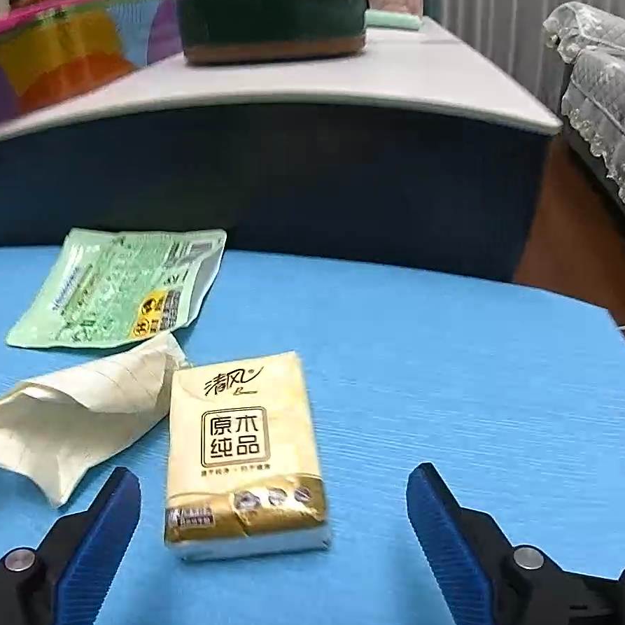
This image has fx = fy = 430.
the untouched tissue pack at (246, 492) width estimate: 50 millimetres.
